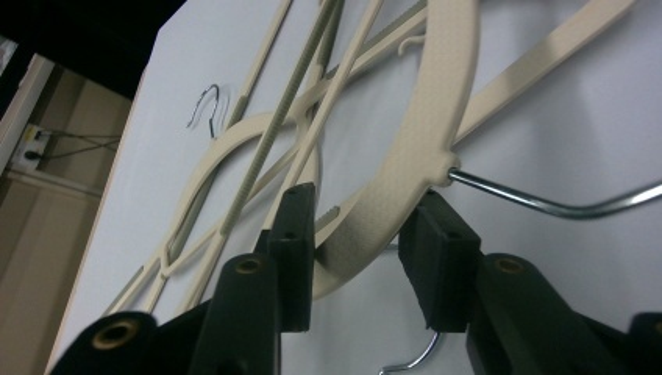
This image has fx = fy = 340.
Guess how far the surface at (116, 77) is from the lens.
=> about 114.1 cm
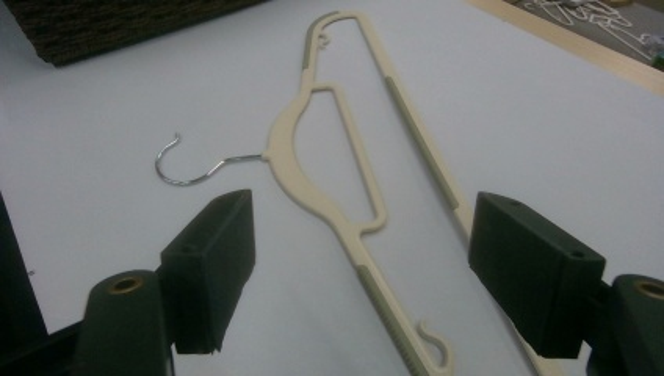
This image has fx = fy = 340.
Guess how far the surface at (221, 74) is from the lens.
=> about 31.9 cm
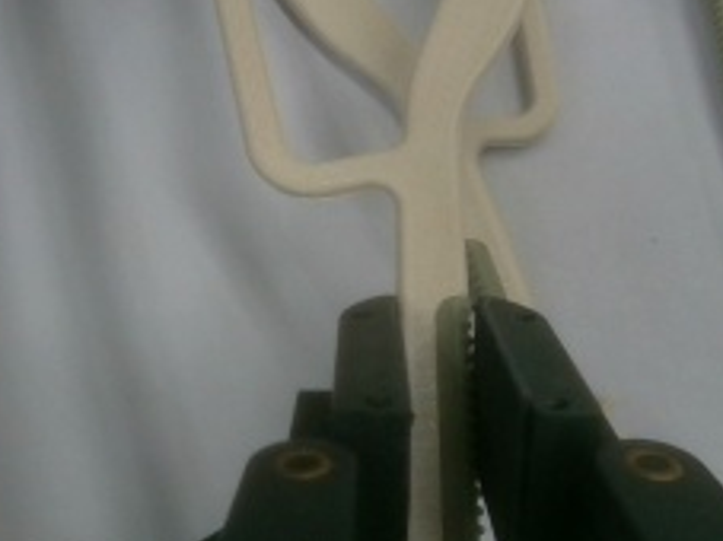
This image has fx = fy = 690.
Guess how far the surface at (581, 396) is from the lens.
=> about 7.3 cm
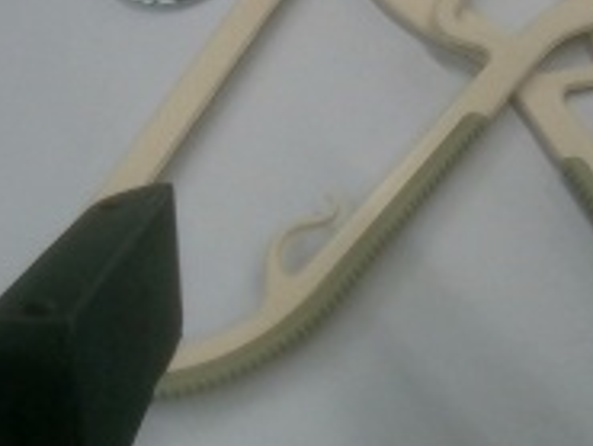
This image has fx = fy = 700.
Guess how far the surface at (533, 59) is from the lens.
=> about 19.6 cm
